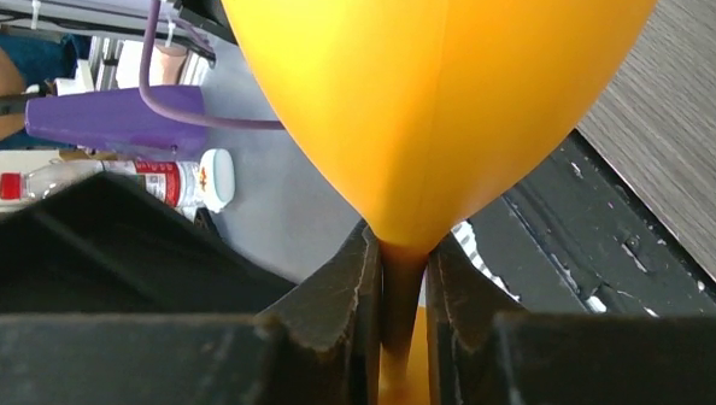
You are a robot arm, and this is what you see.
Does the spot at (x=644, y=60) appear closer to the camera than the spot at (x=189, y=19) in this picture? yes
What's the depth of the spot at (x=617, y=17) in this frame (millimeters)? 70 millimeters
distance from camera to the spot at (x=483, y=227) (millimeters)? 349 millimeters
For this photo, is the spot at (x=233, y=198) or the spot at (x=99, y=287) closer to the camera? the spot at (x=99, y=287)
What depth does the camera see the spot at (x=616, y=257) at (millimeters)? 275 millimeters
